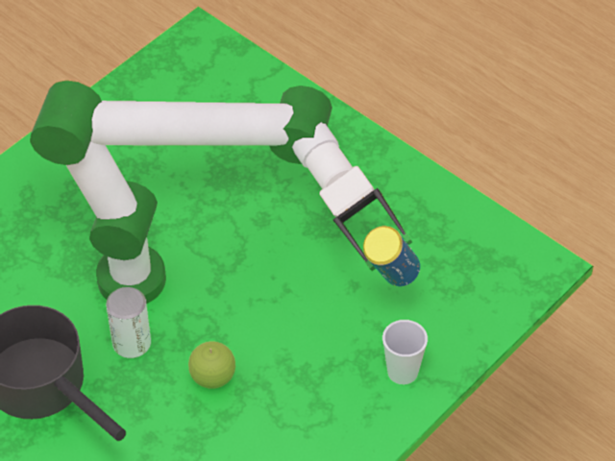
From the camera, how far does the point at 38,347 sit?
3041mm

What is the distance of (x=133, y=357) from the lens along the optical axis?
9.929 feet

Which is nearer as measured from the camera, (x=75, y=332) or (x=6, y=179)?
(x=75, y=332)

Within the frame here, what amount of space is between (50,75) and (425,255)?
1.762 meters

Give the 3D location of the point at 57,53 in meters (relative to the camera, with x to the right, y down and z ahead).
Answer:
(-0.660, -0.467, 4.674)

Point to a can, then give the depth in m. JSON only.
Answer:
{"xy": [391, 256], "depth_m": 2.852}

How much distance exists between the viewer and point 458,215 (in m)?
3.223

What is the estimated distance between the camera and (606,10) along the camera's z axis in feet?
15.634

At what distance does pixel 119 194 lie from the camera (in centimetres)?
292.1

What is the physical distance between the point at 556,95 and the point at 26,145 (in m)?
1.716

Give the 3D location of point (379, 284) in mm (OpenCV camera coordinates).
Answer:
(126, 96, 3126)

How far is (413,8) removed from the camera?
4773 millimetres

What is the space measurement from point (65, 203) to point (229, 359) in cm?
50.2

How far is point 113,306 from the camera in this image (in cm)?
294.8

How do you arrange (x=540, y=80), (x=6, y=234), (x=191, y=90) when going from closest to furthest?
(x=6, y=234) → (x=191, y=90) → (x=540, y=80)

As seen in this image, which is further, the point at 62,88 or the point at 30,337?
the point at 30,337

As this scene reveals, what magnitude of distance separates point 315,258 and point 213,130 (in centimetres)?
35.9

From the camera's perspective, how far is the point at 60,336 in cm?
303.2
